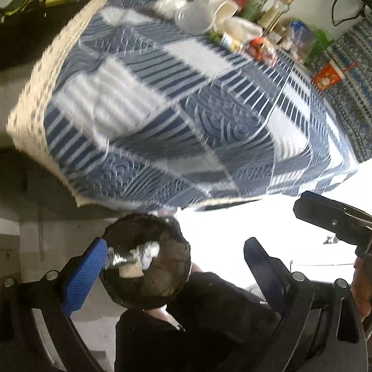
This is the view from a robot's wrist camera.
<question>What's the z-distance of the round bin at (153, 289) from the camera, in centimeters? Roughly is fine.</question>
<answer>approximately 43 centimeters</answer>
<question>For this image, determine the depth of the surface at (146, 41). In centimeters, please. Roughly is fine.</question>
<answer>approximately 15 centimeters</answer>
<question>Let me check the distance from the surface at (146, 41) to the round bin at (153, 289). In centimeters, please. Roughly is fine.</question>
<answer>approximately 54 centimeters</answer>
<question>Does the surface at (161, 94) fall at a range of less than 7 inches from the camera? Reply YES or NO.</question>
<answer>YES</answer>
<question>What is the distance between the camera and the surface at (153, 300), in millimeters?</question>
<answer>approximately 387 millimeters</answer>
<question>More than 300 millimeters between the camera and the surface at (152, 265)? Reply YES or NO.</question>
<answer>YES</answer>
